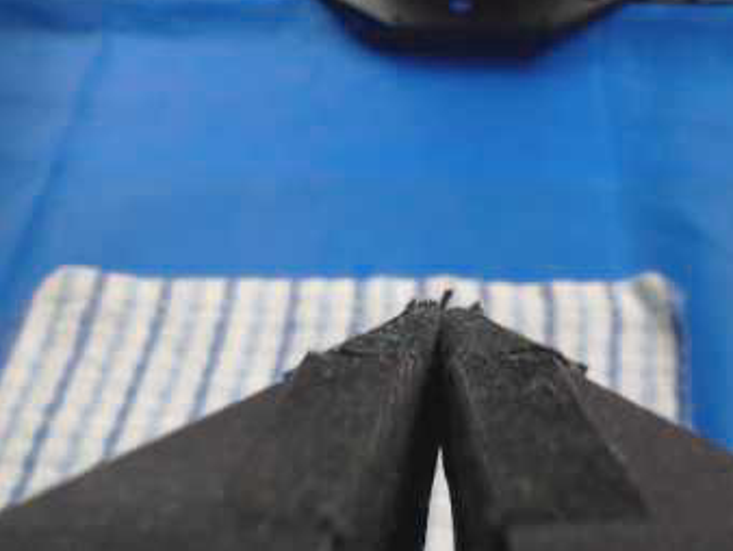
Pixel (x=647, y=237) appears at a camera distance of 57.0 cm.
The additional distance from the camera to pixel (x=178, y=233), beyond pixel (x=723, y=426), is 11.1 cm.
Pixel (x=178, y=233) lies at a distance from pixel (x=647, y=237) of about 19.6 cm.
